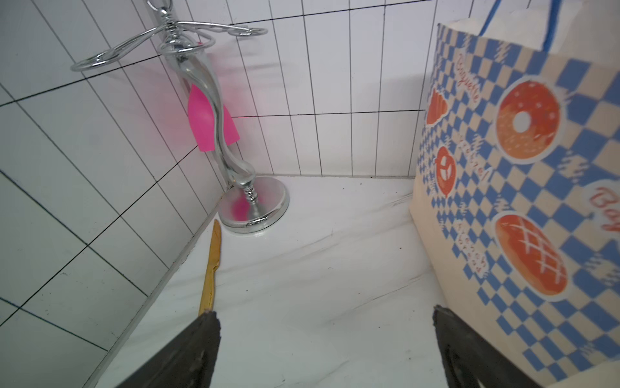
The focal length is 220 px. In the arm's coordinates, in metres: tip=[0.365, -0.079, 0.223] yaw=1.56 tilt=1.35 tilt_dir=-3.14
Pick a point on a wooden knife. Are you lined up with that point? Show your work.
Wooden knife: at (212, 265)
Going straight down, the gripper lands: below the picture
Gap right in the picture ≈ -0.197 m
Gap up in the picture ≈ 0.171 m
Picture right, in the arm's axes = (cos(yaw), sin(yaw)) = (cos(1.56), sin(1.56)) = (0.011, 1.000)
Picture up, in the arm's axes = (-sin(yaw), cos(yaw)) = (-1.000, 0.011)
Move = gap right * picture right + gap up * picture up = -0.197 * (0.011, 1.000) + 0.171 * (-1.000, 0.011) = (-0.173, -0.195) m
Target = tip + move = (0.365, -0.079) + (-0.173, -0.195) = (0.192, -0.274) m
Distance to move = sqrt((-0.173)^2 + (-0.195)^2) = 0.261 m
Lined up (within 0.02 m)? 0.261 >= 0.02, so no
